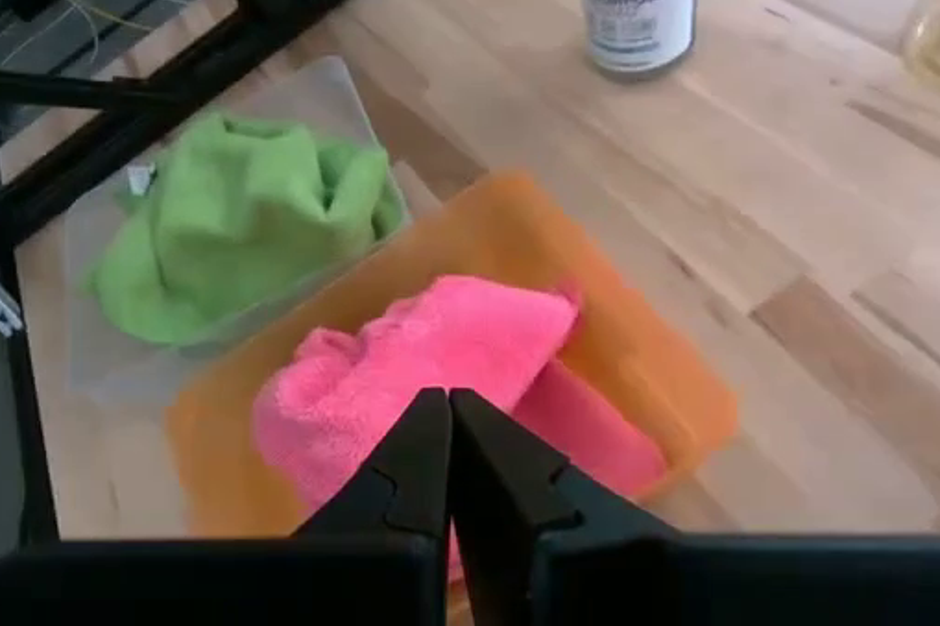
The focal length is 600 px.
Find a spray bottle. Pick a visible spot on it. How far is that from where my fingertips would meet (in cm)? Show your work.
Where the fingertips would meet: at (455, 415), depth ~ 10.9 cm
Spray bottle: at (636, 21), depth ~ 38.1 cm
Forward = object depth - fingertip depth = 38.1 - 10.9 = 27.2 cm
Right of the fingertips ~ 14.2 cm
Down from the fingertips ~ -20.5 cm
Total distance = sqrt(forward**2 + right**2 + down**2) = sqrt(27.2**2 + 14.2**2 + (-20.5)**2) = 36.9 cm
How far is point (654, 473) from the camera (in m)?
0.306
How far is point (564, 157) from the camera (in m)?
0.423
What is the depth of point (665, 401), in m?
0.325
